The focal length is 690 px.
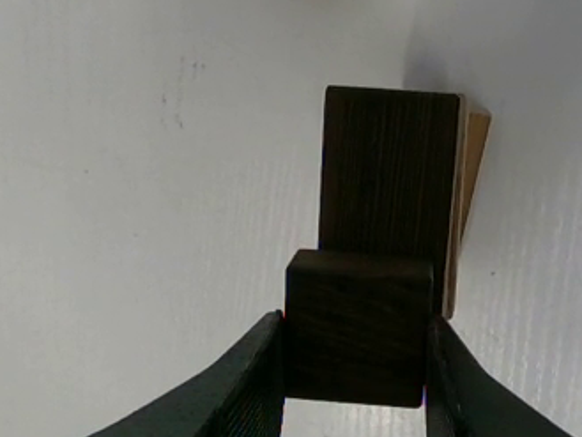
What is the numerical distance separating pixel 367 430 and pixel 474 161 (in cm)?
11.8

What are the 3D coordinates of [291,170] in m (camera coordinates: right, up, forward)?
(0.001, 0.018, 0.266)

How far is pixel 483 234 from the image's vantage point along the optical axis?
250mm

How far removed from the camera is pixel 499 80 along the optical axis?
9.39 inches

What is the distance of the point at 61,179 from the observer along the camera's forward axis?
29.5cm

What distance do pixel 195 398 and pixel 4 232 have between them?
0.775ft

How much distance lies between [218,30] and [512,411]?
208mm

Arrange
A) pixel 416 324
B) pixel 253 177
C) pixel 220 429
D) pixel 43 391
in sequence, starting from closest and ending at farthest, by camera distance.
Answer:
pixel 220 429, pixel 416 324, pixel 253 177, pixel 43 391

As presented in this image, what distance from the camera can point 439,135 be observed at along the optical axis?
0.144 meters

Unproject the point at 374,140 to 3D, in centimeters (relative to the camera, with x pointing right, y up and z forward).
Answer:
(1.8, 1.7, 14.8)

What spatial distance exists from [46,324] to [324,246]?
196mm

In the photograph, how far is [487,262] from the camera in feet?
0.824

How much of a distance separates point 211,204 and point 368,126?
139mm

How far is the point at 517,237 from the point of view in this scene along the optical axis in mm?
246

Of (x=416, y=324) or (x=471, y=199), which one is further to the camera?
(x=471, y=199)

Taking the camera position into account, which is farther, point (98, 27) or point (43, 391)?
point (43, 391)

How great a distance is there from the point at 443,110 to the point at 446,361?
0.058 meters

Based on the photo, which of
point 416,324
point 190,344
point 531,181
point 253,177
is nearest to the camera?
point 416,324

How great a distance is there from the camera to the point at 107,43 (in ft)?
0.913

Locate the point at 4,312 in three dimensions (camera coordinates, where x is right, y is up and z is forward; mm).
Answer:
(-123, -41, 315)

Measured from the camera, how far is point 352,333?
14.0 centimetres

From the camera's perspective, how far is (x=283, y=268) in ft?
0.901

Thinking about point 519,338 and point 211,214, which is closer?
point 519,338
